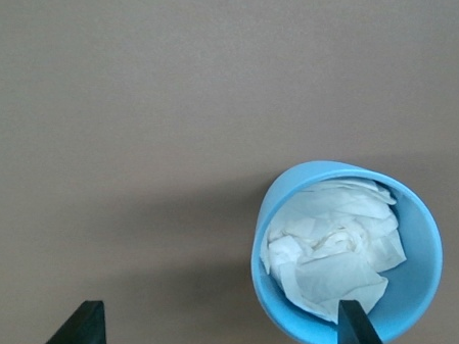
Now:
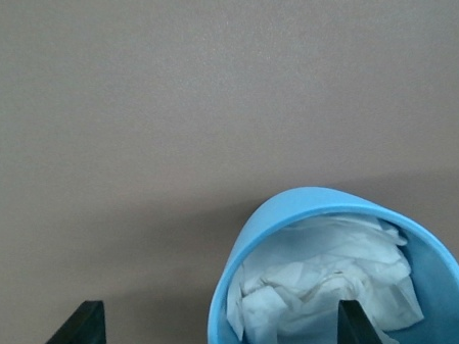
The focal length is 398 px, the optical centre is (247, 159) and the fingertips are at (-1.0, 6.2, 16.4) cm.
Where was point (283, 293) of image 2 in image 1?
[299, 242]
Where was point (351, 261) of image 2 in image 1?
[352, 218]
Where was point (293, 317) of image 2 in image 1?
[307, 261]
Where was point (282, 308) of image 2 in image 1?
[299, 253]
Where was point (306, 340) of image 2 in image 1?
[316, 278]
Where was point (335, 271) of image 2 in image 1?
[339, 226]
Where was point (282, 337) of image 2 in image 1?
[298, 274]
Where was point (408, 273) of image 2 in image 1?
[396, 226]
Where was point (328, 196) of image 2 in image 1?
[336, 165]
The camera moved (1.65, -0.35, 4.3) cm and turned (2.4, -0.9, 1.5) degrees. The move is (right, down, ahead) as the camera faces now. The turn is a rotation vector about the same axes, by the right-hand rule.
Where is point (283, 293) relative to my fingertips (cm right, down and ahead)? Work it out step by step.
In image 1: (299, 242)
Lens distortion: small
Corrected for the turn = (299, 242) rotated by (-2.4, 0.9, -1.5) degrees = (308, 258)
Disparity in y = 258 − 293 = -35 px
Pixels from centre = 258 − 159 = 99 px
Depth = (focal length × move down − pixels from centre × move ahead) ÷ disparity = (398 × (-0.35) − 99 × 4.3) ÷ (-35) = (-139.3 − 425.7) ÷ (-35) = -565 ÷ (-35) = 16.1 cm
Right of the camera = (x − centre x) × depth ÷ focal length = (283 − 247) × 16.1 ÷ 398 = 1.5 cm
Down from the camera = (y − centre y) × depth ÷ focal length = (293 − 159) × 16.1 ÷ 398 = 5.4 cm
Offset = (right, down, depth) − fingertips = (1.5, 5.4, 16.1) − (-1.0, 6.2, 16.4) = (2.5, -0.8, -0.3) cm
Between the fingers? maybe
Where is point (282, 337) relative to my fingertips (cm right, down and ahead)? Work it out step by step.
In image 1: (298, 274)
Lens distortion: small
Corrected for the turn = (298, 274) rotated by (-2.4, 0.9, -1.5) degrees = (308, 291)
Disparity in y = 291 − 337 = -46 px
Pixels from centre = 291 − 159 = 132 px
Depth = (focal length × move down − pixels from centre × move ahead) ÷ disparity = (398 × (-0.35) − 132 × 4.3) ÷ (-46) = (-139.3 − 567.6) ÷ (-46) = -706.9 ÷ (-46) = 15.4 cm
Right of the camera = (x − centre x) × depth ÷ focal length = (282 − 247) × 15.4 ÷ 398 = 1.4 cm
Down from the camera = (y − centre y) × depth ÷ focal length = (337 − 159) × 15.4 ÷ 398 = 6.9 cm
Offset = (right, down, depth) − fingertips = (1.4, 6.9, 15.4) − (-1.0, 6.2, 16.4) = (2.4, 0.7, -1.0) cm
Between the fingers? maybe
